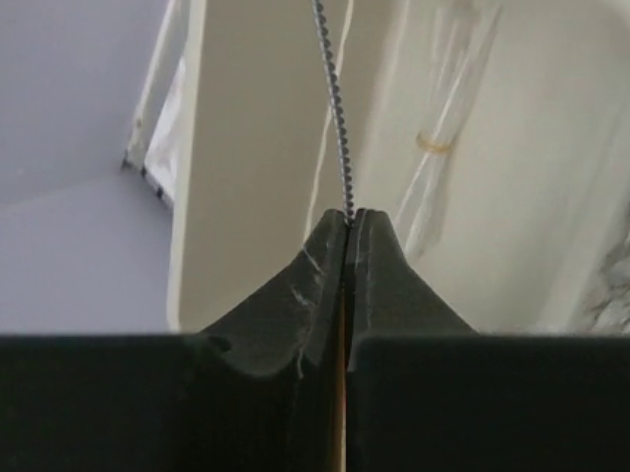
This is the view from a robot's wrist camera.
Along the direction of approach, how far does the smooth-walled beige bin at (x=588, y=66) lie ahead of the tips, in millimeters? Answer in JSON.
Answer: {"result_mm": 172}
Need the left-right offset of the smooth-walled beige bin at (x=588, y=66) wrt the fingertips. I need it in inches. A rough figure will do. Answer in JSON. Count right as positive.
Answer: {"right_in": 5}
